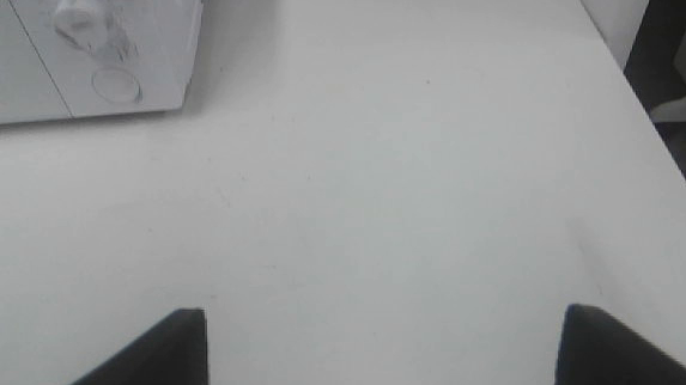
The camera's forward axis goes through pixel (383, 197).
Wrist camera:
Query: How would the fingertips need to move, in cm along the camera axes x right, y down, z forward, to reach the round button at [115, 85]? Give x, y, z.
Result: (-21.6, -11.8, 36.5)
